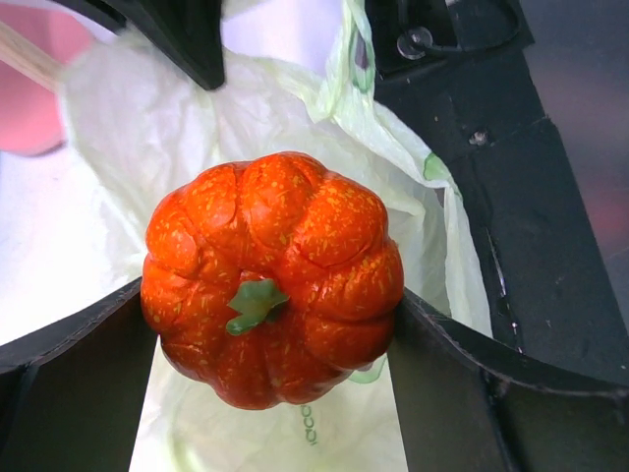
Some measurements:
Depth of pixel 268,202 from the viewer in millimetres? No need to be exact. Write numbers in words.
One hundred eleven millimetres
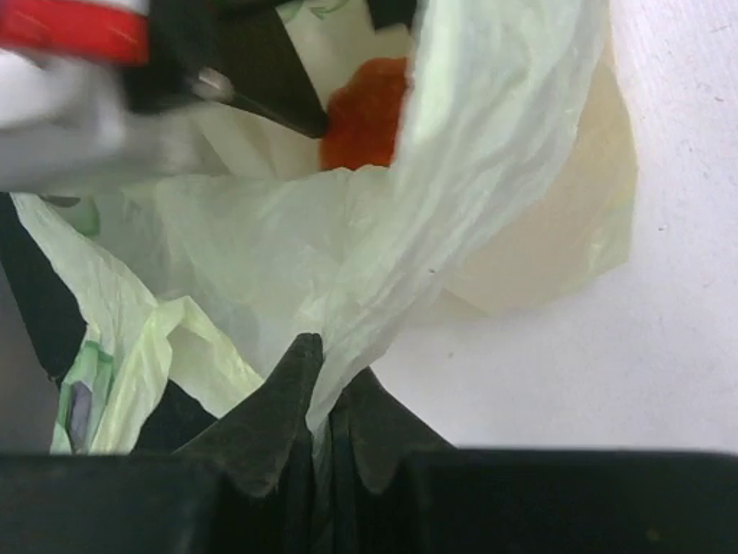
Depth of pixel 252,310 from the viewer in millimetres? No need to be exact. Write numbers in words.
One hundred ninety-four millimetres
